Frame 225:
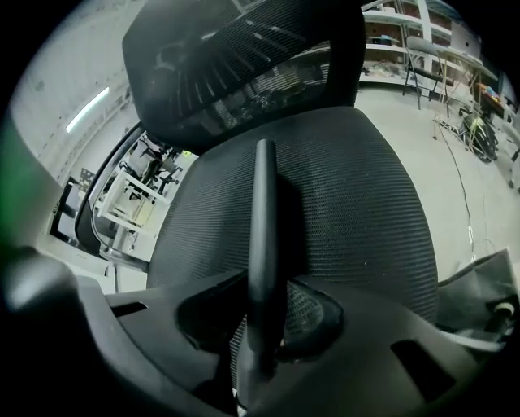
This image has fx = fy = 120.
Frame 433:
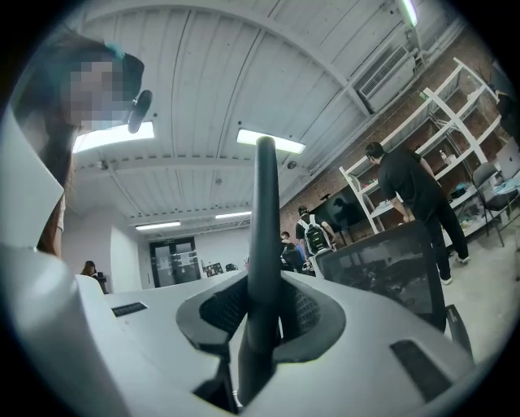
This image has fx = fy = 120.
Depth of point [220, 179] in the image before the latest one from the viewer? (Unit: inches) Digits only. 8.9
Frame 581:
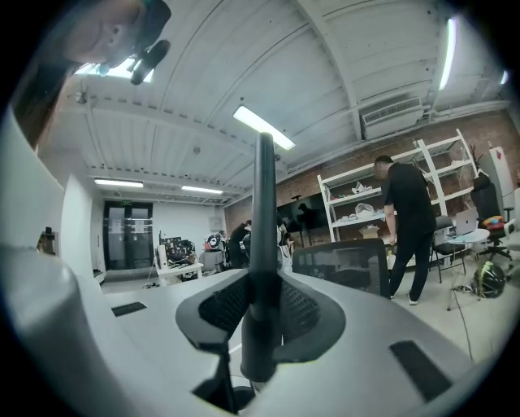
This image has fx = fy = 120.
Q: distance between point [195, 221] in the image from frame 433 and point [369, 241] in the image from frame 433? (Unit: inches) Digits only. 192.6
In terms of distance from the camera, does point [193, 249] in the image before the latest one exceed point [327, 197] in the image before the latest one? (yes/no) yes
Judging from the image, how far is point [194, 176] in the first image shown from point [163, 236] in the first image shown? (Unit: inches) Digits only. 6.8
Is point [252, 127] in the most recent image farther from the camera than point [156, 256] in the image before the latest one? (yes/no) no
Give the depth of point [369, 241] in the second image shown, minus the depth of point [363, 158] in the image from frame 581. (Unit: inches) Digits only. -72.4
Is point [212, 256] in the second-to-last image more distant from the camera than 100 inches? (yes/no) yes
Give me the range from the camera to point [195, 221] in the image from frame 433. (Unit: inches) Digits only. 168.6
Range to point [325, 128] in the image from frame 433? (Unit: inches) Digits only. 86.5
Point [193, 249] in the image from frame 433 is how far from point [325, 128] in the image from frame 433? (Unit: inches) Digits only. 238.5
